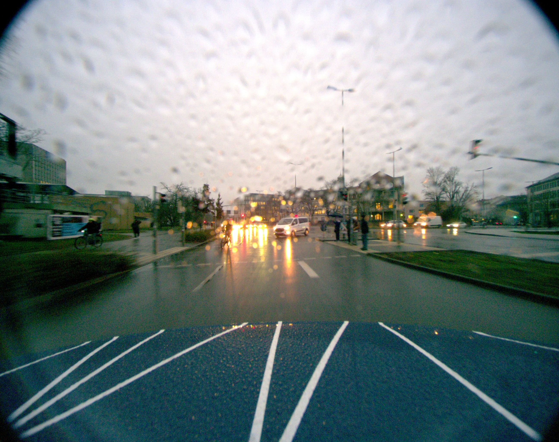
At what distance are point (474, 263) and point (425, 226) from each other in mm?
36295

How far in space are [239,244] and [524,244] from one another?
17.6 meters

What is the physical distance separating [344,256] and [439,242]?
344 inches

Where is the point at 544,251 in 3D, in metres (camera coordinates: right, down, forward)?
(12.22, 1.33, 9.10)

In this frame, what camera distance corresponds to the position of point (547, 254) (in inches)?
340

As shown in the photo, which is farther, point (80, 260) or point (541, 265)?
point (541, 265)

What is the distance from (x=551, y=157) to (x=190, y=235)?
91.4 feet

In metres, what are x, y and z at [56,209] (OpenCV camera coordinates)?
(-16.60, -1.03, 14.52)

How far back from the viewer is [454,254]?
8622 millimetres

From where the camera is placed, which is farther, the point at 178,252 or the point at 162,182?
the point at 162,182

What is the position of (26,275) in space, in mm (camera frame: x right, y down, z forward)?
(-5393, 1113, 4170)

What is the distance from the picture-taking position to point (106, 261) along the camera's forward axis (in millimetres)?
6255

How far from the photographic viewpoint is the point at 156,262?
8709mm

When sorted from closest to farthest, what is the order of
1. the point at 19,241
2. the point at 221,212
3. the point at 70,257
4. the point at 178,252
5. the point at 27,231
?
the point at 70,257
the point at 178,252
the point at 19,241
the point at 27,231
the point at 221,212

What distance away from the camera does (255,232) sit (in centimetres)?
3209

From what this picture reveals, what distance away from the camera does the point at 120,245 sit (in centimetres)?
1344

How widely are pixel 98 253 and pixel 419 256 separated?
1207cm

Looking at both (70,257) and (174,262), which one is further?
(174,262)

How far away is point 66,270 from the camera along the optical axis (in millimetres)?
5121

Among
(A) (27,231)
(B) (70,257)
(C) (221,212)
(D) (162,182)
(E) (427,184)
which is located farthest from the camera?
(E) (427,184)

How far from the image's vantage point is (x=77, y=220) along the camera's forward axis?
15301 millimetres

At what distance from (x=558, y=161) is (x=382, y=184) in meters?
58.3

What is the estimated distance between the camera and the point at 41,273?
4.48 m
